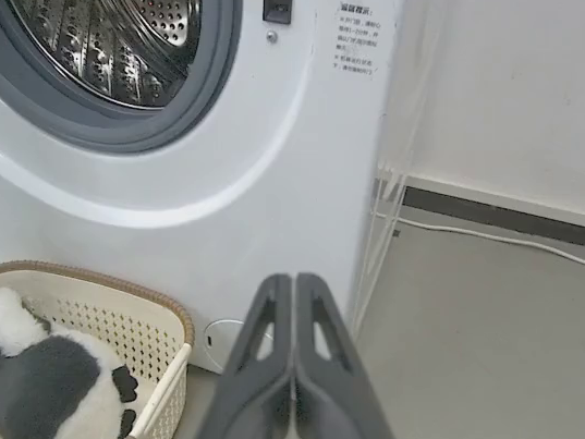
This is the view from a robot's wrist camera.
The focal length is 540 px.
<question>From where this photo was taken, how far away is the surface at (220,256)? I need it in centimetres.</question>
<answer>About 55.4 cm.</answer>
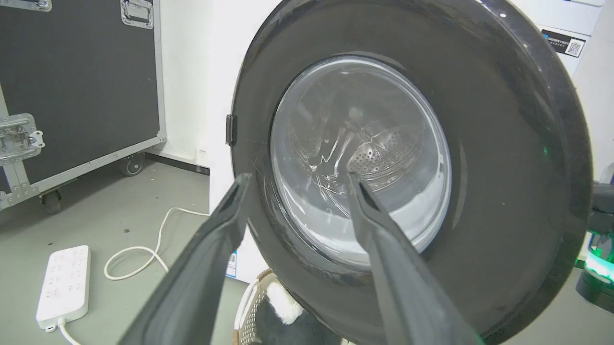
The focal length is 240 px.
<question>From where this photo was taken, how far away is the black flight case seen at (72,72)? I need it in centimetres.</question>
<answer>About 72.6 cm.</answer>
